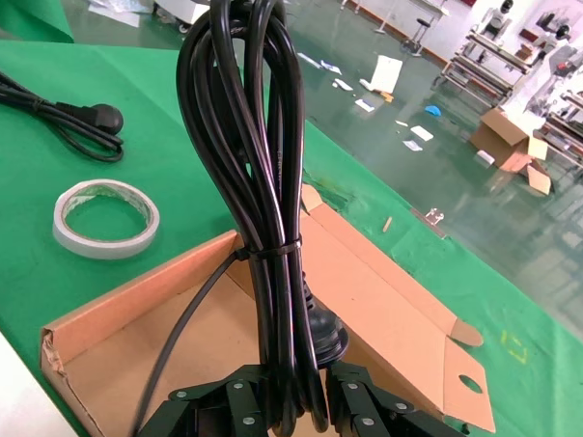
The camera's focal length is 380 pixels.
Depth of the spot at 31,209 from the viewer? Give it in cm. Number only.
33.7
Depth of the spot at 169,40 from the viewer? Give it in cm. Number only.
255.9
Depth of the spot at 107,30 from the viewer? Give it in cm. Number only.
227.7
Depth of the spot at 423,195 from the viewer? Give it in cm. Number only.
278.4
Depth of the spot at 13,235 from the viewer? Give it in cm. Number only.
31.2
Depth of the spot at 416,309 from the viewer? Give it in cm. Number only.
46.8
